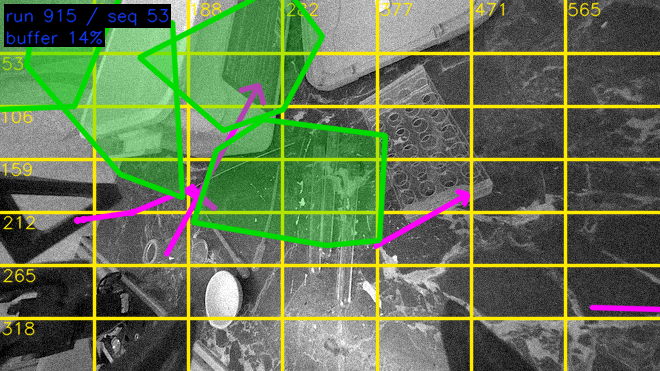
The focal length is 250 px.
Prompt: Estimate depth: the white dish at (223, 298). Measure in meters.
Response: 0.351 meters.

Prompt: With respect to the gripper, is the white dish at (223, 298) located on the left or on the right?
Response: That's left.

